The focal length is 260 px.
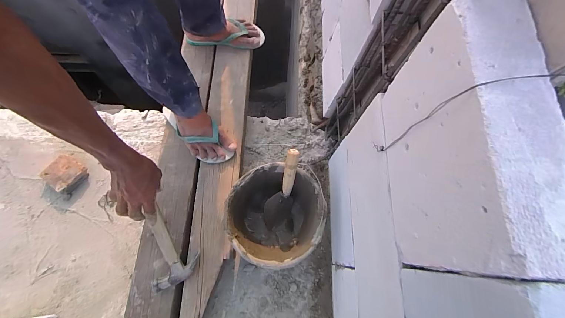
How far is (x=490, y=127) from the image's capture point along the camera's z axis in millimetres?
230

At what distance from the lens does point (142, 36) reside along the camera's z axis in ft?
1.65

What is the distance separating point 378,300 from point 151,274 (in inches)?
21.50

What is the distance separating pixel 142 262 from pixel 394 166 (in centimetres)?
64.4

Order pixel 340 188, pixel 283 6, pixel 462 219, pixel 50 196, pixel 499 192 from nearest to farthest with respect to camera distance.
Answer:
1. pixel 499 192
2. pixel 462 219
3. pixel 340 188
4. pixel 50 196
5. pixel 283 6

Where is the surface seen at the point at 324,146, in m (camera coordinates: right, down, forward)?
(0.138, -0.042, 0.877)

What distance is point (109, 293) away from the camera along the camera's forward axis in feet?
2.39

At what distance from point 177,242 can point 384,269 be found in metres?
0.52

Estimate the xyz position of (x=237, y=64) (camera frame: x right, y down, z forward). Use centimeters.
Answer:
(-15.1, -31.5, 88.4)

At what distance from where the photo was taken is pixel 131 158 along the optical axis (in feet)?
1.50

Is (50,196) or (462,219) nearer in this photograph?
(462,219)

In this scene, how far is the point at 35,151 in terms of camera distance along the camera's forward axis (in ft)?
2.73

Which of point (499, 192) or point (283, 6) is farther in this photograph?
point (283, 6)

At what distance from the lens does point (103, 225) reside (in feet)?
2.58

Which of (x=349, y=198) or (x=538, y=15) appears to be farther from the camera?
(x=349, y=198)

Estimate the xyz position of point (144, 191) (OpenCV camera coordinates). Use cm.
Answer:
(-26.2, 6.1, 50.0)

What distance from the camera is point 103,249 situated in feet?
2.50

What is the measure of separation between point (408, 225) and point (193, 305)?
55.8 centimetres

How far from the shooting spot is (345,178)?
644 millimetres

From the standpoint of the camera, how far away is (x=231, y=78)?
87.0cm

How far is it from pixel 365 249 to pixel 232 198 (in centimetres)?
32.8

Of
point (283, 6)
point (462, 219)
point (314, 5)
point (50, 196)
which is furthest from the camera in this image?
point (283, 6)

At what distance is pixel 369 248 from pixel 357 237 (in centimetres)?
6.4
